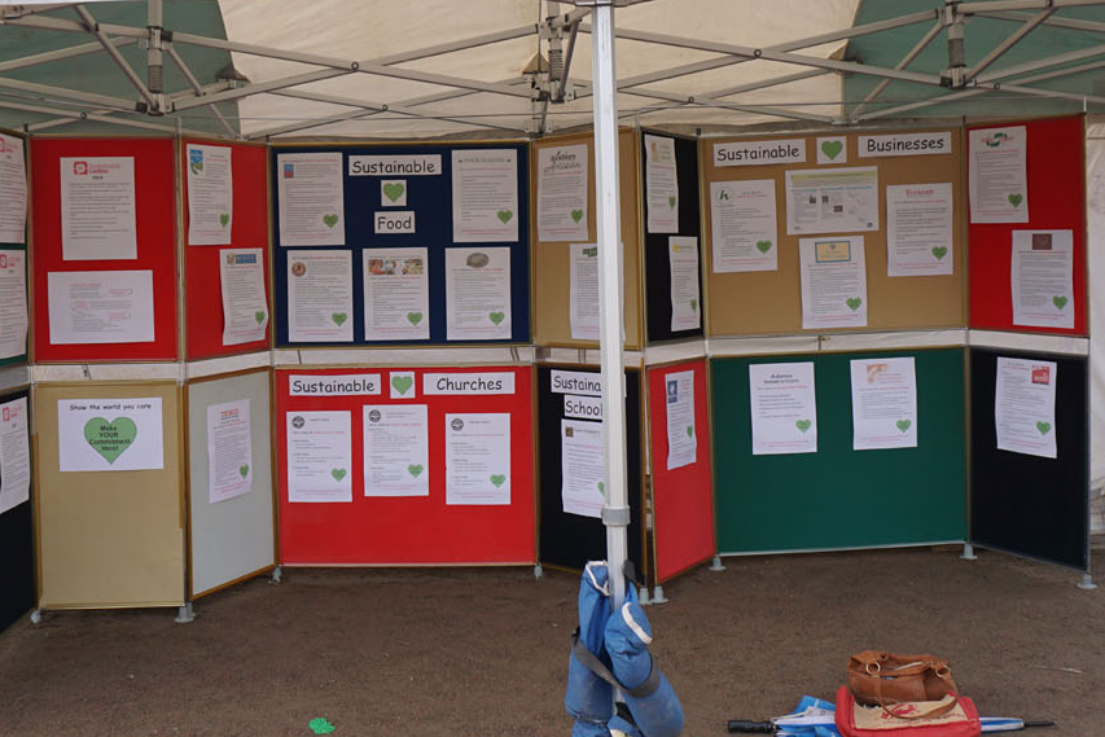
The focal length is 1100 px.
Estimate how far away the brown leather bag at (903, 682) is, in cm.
342.6
